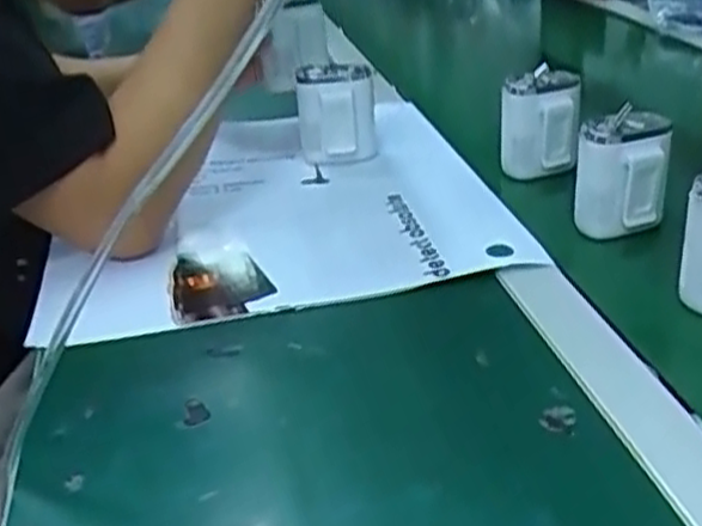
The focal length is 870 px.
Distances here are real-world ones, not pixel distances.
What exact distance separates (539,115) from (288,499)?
407 mm

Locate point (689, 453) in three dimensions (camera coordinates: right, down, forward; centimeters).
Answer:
(16.7, 9.4, 42.3)

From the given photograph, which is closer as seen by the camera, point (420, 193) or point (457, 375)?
point (457, 375)

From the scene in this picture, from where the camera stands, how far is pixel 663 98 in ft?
3.828

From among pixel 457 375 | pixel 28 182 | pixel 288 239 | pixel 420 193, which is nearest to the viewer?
pixel 457 375

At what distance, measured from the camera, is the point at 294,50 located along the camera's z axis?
78.9cm

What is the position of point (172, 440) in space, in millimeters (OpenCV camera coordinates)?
(-93, 92, 460)

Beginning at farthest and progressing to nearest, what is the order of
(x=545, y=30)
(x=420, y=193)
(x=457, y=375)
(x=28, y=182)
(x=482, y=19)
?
(x=482, y=19) > (x=545, y=30) > (x=420, y=193) > (x=28, y=182) > (x=457, y=375)

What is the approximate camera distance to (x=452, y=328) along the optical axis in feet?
1.714

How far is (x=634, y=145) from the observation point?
594 millimetres

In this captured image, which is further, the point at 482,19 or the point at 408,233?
the point at 482,19

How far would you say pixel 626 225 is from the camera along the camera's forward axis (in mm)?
615

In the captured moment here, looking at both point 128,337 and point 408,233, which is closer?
point 128,337

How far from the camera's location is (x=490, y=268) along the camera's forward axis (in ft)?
1.933

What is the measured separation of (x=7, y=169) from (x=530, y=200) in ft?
1.366

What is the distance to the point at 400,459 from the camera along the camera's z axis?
0.424 meters

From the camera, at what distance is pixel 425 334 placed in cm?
51.7

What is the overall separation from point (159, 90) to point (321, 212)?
0.201m

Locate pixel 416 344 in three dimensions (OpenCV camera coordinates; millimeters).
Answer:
(38, 48, 509)

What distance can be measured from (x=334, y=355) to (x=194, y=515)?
134 mm

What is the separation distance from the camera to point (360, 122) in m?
0.766

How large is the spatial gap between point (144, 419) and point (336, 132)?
352mm

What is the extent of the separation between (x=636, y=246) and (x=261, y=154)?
342 mm
